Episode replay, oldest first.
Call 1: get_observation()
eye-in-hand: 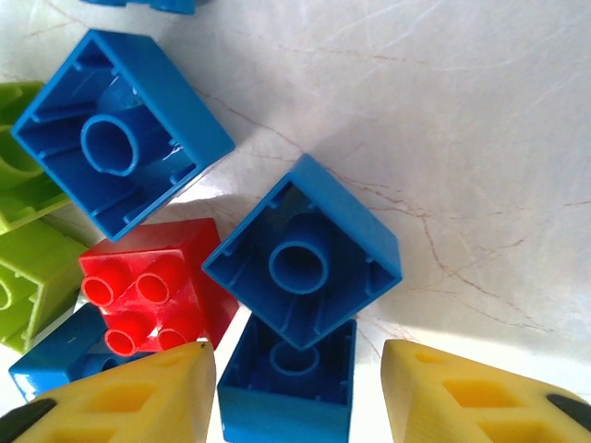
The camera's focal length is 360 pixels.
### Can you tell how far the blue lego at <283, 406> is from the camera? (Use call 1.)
That's 85 mm.

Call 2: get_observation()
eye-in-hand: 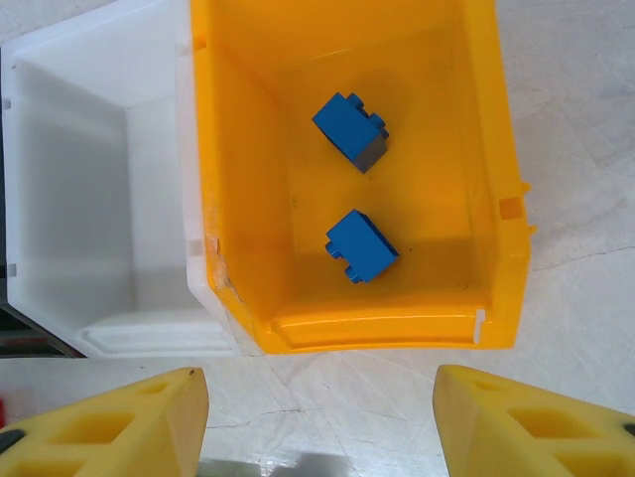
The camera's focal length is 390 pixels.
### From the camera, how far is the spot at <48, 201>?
206 mm, roughly.

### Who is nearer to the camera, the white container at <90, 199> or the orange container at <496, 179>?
The orange container is closest.

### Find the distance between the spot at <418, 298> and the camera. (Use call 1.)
I'd say 99 mm.

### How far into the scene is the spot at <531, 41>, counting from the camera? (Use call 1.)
About 71 mm.

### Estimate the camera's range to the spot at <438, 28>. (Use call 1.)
Estimated at 73 mm.

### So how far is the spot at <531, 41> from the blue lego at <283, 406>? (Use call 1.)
approx 94 mm

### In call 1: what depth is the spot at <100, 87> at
That's 82 mm.

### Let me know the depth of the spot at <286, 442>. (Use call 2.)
I'd say 232 mm.

